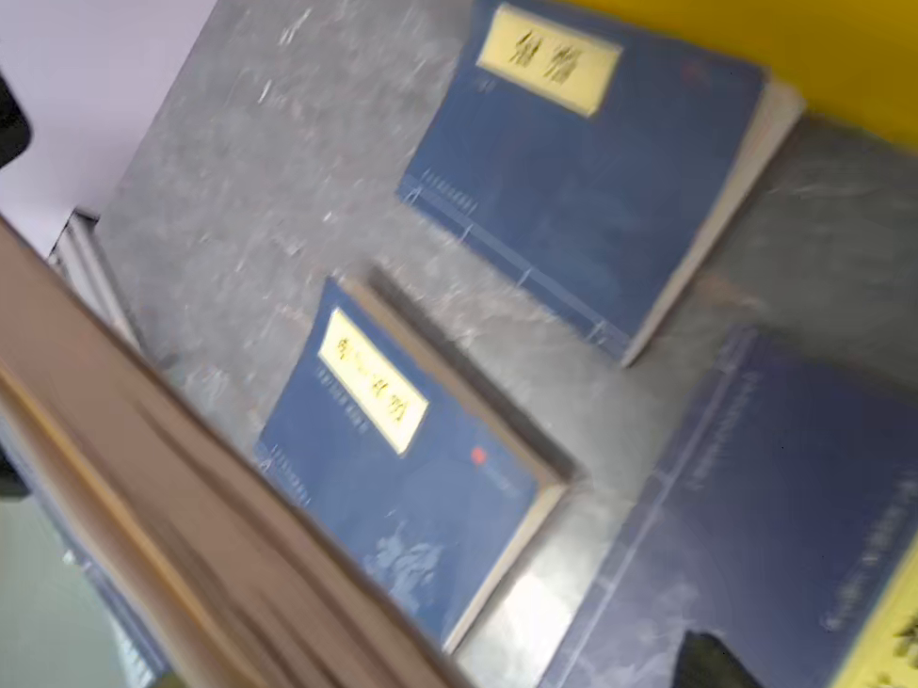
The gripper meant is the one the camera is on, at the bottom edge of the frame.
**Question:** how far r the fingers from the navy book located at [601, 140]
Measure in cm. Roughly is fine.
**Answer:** approx. 26 centimeters

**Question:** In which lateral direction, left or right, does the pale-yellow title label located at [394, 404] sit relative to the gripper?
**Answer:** left

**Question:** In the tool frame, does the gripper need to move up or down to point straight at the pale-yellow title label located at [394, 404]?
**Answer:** down

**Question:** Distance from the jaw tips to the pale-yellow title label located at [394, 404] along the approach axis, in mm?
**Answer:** approx. 227 millimeters

